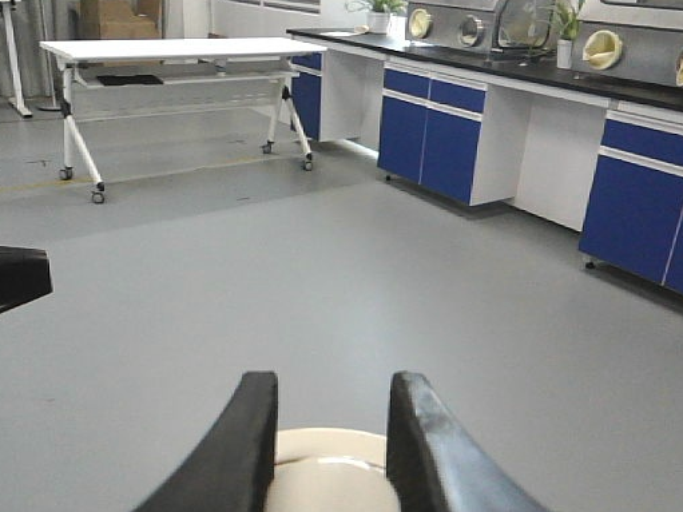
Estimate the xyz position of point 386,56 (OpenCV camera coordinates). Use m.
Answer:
(0.243, -1.071, 3.593)

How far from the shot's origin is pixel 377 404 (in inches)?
74.08

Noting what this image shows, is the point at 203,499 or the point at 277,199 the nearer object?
the point at 203,499

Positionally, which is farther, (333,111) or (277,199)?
(333,111)

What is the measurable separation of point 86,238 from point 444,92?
1.814 m

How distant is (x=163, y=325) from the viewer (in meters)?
2.222

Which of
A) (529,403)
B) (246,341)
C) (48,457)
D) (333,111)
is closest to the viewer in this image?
(48,457)

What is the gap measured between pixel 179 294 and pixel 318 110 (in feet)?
7.105

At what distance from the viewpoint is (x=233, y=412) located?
0.102 m

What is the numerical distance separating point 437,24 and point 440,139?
2.037 ft

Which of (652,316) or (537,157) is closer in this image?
(652,316)

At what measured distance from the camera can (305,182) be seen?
12.420 ft

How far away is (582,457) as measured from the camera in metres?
1.722

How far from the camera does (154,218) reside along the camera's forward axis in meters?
3.144

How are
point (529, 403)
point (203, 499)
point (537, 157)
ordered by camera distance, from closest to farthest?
1. point (203, 499)
2. point (529, 403)
3. point (537, 157)

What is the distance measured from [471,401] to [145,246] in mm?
1580

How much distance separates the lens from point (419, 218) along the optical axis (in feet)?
10.914

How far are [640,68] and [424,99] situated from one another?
1.098 meters

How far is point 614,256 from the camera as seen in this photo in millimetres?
2711

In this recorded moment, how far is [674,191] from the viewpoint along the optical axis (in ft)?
8.052

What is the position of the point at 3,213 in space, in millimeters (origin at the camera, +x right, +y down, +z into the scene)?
(-1566, -200, 3104)

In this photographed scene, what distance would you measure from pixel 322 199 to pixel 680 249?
1.708 metres

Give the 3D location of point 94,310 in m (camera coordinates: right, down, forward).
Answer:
(-0.849, 0.187, 2.298)
